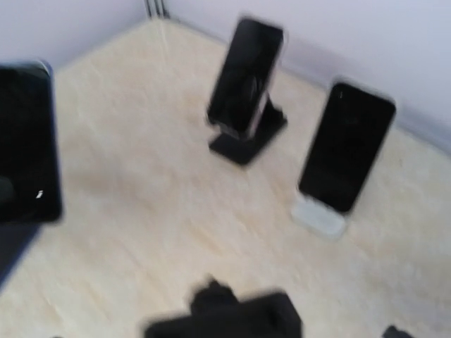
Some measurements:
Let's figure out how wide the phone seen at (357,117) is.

Approx. 6.7 cm.

